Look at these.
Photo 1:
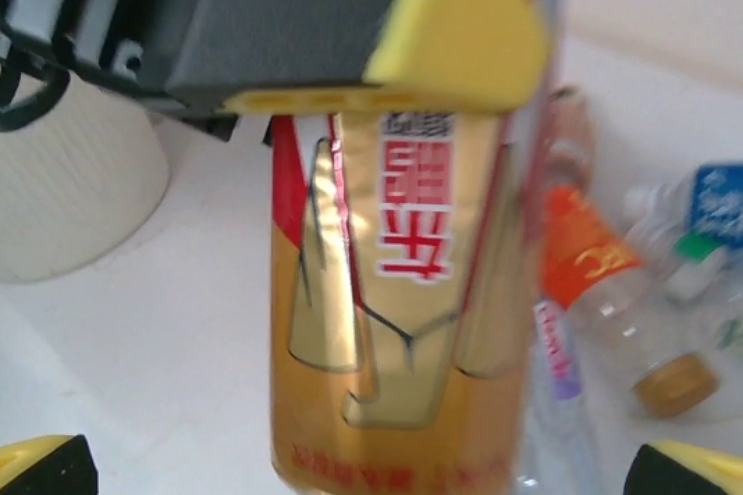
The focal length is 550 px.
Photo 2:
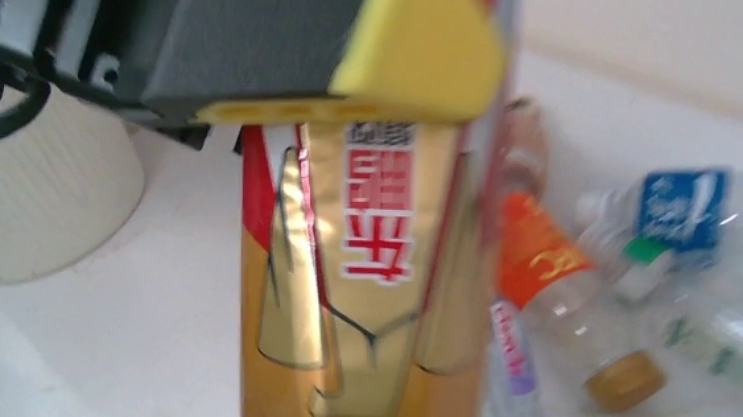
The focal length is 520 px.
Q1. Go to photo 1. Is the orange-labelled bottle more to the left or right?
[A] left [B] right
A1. B

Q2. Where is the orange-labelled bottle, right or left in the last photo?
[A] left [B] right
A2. B

